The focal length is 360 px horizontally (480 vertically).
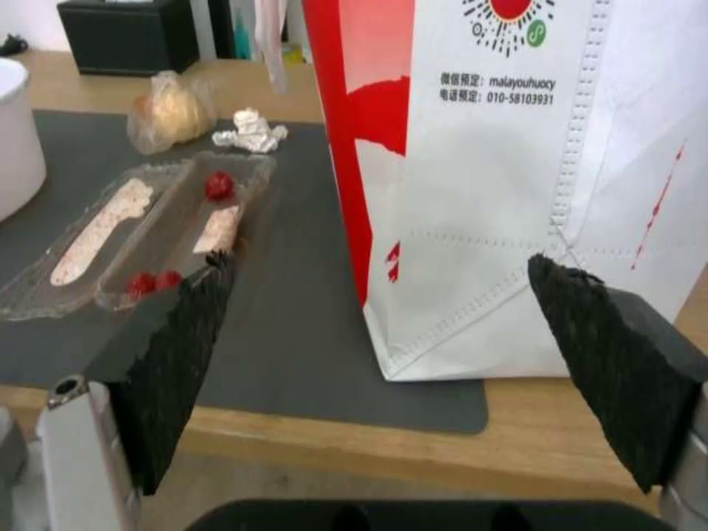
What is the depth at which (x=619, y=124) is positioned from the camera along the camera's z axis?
0.612ft

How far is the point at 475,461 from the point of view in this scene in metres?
0.231

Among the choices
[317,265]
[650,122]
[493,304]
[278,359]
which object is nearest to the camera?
[650,122]

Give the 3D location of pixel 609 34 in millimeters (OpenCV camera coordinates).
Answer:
(124, -82, 173)

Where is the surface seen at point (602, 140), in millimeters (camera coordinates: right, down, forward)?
(132, -48, 190)

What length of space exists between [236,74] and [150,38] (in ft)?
0.529

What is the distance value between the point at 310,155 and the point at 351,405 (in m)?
0.308

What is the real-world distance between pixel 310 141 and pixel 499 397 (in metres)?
0.377

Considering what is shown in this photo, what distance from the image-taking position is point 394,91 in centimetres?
19.4

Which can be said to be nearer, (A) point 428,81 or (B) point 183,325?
(B) point 183,325

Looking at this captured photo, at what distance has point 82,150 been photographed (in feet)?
1.666

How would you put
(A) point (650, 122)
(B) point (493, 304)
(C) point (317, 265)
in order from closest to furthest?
(A) point (650, 122) < (B) point (493, 304) < (C) point (317, 265)

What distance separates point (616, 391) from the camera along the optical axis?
87 mm

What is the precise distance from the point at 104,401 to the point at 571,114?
21.4 cm

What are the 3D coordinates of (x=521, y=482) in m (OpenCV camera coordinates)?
(0.108, 0.109, 0.230)

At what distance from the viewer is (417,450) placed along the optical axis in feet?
0.773

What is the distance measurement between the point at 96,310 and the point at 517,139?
345 mm

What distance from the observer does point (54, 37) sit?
83.0 cm

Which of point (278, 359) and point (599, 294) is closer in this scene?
point (599, 294)

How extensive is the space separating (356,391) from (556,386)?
0.149m

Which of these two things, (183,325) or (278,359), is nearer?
(183,325)

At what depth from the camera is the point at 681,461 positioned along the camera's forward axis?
0.074 metres

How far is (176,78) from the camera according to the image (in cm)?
50.5
